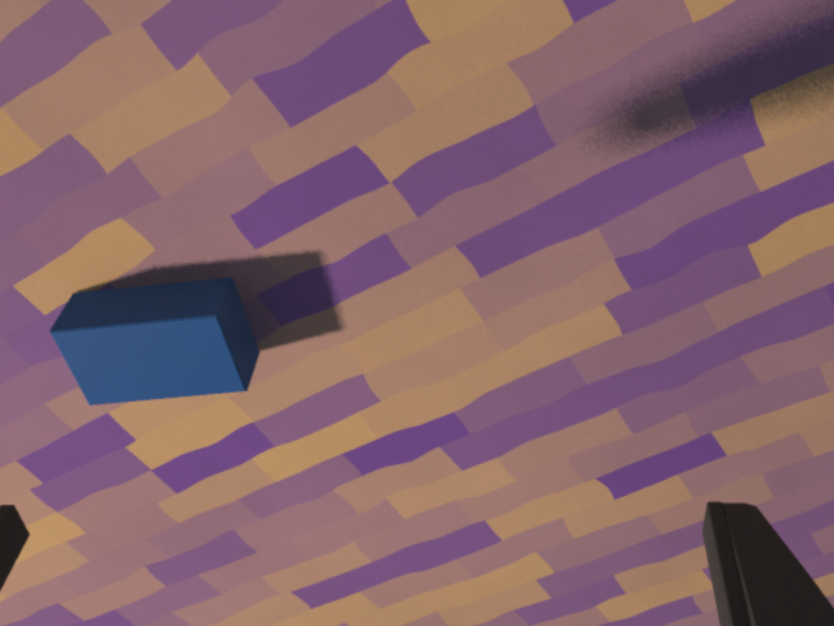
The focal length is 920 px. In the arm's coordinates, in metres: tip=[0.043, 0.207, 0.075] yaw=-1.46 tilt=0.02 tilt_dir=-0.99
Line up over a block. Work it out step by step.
Block: at (158, 342)
Where the gripper would land: (399, 272)
Offset right in the picture ≈ -0.047 m
Offset up in the picture ≈ -0.006 m
Picture right, in the arm's axes = (cos(yaw), sin(yaw)) = (cos(-1.46), sin(-1.46)) = (0.111, -0.994)
Picture up, in the arm's axes = (-sin(yaw), cos(yaw)) = (0.994, 0.111)
Move = offset right * picture right + offset up * picture up = -0.047 * (0.111, -0.994) + (-0.006) * (0.994, 0.111) = (-0.011, 0.046) m
Goal = tip + move = (0.043, 0.207) + (-0.011, 0.046) = (0.032, 0.253) m
Length of the move = sqrt((-0.011)^2 + 0.046^2) = 0.047 m
Lined up before moving (within 0.02 m)? 0.047 >= 0.02, so no
